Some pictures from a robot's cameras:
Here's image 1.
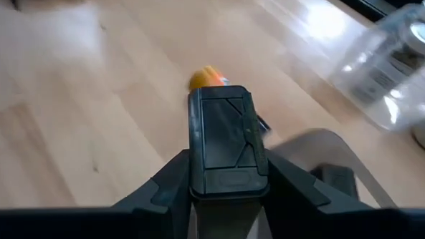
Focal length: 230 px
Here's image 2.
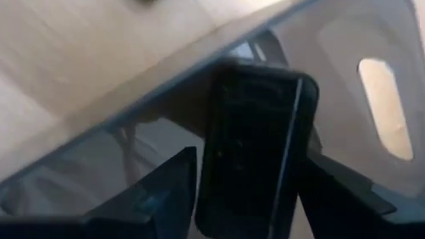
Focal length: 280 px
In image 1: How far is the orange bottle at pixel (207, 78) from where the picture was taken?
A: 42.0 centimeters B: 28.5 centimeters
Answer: B
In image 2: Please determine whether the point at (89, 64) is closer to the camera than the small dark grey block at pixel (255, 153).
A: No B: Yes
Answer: A
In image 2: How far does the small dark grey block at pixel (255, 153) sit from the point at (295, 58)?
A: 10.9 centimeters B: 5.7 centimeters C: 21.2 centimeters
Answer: A
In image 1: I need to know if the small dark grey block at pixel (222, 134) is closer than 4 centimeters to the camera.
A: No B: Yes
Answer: A
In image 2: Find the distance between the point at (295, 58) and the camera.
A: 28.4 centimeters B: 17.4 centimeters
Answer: B
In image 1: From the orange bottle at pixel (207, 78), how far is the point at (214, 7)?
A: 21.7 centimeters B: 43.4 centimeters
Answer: A
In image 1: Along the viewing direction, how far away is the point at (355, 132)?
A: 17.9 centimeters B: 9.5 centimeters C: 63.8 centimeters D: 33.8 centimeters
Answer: D
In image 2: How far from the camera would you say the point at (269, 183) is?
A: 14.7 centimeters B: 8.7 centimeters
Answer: B
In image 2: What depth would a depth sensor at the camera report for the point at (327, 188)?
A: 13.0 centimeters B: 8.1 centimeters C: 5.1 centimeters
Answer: B
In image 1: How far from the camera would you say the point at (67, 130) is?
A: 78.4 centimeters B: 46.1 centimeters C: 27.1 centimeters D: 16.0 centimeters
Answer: C
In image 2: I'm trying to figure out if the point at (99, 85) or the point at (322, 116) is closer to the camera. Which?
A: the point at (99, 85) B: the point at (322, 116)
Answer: A
